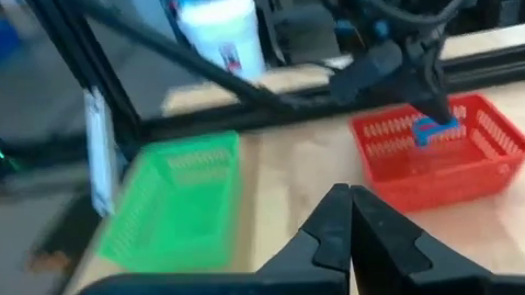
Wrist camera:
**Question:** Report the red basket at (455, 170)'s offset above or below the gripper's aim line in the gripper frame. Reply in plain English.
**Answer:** It's 8.0 cm down in the gripper's frame.

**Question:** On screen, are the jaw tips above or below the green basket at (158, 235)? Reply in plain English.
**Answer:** In the photo, the jaw tips are above the green basket at (158, 235).

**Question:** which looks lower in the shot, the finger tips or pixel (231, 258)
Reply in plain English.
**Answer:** Pixel (231, 258) is lower in the shot.

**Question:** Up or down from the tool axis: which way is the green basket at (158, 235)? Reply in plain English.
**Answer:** Go down.

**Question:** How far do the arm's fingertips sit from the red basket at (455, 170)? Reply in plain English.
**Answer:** Around 23.2 cm to the red basket at (455, 170).

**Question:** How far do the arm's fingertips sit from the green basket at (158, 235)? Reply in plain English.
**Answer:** Around 33.6 cm to the green basket at (158, 235).

